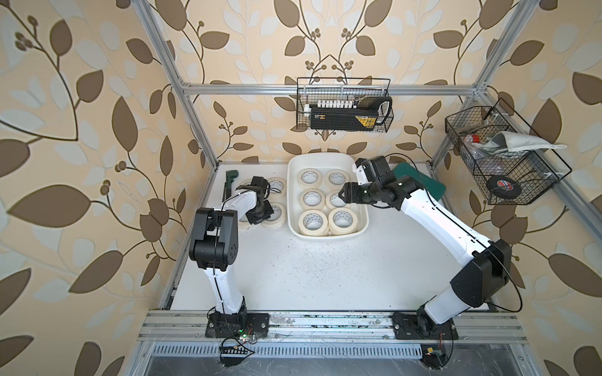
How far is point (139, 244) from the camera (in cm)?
74.1
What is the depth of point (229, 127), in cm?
110.1
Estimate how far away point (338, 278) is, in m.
0.856
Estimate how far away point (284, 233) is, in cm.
97.3
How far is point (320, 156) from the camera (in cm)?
117.1
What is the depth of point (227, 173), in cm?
117.4
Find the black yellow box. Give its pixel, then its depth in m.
(365, 115), 0.845 m
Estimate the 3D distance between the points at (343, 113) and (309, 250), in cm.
54.5
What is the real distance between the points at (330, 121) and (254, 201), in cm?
41.4
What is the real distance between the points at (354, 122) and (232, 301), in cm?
71.5
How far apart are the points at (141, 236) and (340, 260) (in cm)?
69.8
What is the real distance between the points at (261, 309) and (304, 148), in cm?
75.0
